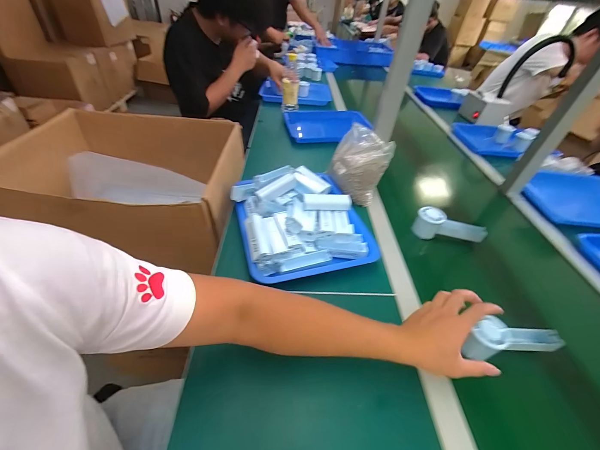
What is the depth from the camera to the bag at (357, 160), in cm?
70.5
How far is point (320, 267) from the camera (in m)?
0.567
